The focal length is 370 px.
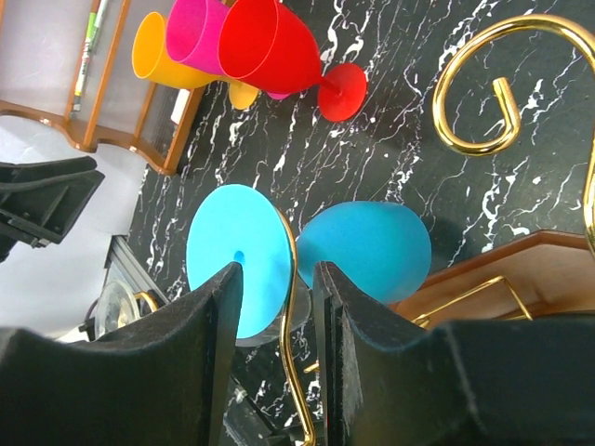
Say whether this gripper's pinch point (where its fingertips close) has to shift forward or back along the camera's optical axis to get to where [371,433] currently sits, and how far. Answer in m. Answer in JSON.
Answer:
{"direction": "back", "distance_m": 0.082}

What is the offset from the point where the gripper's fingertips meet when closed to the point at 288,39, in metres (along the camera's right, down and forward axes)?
(-0.001, -0.186, 0.180)

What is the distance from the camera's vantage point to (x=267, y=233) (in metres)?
0.171

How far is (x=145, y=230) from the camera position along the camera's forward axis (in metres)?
0.796

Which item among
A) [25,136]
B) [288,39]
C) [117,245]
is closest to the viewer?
[288,39]

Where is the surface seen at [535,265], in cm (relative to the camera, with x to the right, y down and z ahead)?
(20.5, 3.4, 31.4)

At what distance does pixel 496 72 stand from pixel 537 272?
194mm

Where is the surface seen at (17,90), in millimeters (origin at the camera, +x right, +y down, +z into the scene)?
(-484, -234, 623)

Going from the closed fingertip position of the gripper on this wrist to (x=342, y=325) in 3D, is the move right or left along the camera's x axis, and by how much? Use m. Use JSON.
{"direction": "right", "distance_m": 0.018}

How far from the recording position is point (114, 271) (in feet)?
2.933

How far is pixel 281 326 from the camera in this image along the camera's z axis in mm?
170

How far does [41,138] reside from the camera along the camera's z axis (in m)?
0.692

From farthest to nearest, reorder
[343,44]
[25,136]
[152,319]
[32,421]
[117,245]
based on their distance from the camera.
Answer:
[117,245]
[25,136]
[343,44]
[152,319]
[32,421]

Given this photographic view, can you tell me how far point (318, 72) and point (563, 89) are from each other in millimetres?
227

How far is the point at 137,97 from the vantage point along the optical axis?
761 mm

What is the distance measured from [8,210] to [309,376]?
39.1 centimetres

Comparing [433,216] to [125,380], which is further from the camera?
[433,216]

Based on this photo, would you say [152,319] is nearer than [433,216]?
Yes

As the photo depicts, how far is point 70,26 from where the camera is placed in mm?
628

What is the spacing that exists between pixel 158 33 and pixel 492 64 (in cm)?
41.9

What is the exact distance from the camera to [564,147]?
12.37 inches

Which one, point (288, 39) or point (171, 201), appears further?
point (171, 201)

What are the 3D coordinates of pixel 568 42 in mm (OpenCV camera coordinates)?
(234, -159, 313)

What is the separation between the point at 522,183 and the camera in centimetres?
33.5

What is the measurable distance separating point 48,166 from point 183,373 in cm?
43.5

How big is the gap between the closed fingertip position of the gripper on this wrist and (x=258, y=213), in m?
0.036

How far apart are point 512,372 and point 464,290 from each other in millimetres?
352
